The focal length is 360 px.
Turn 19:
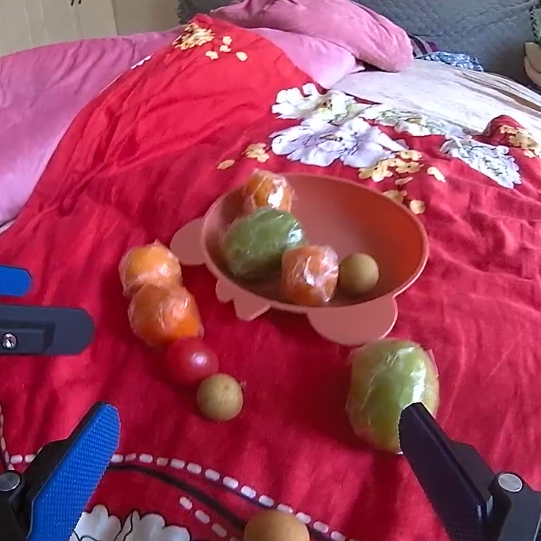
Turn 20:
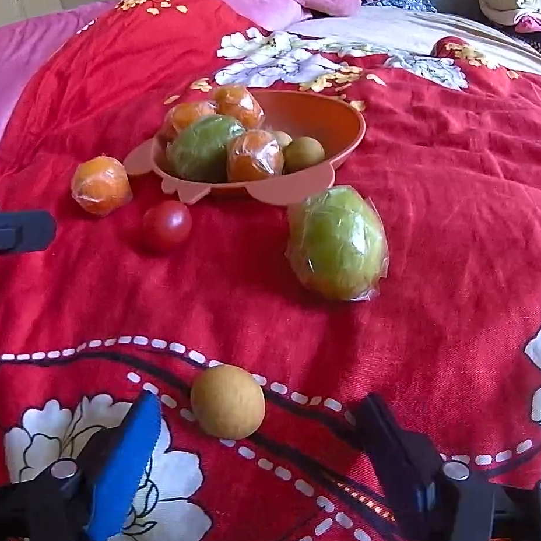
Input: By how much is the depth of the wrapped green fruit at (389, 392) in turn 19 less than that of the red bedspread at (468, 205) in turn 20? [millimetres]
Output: 27 mm
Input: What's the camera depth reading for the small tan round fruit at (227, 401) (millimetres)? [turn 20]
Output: ~115 mm
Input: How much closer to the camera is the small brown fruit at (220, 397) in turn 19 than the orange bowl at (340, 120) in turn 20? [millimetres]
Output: 63 mm
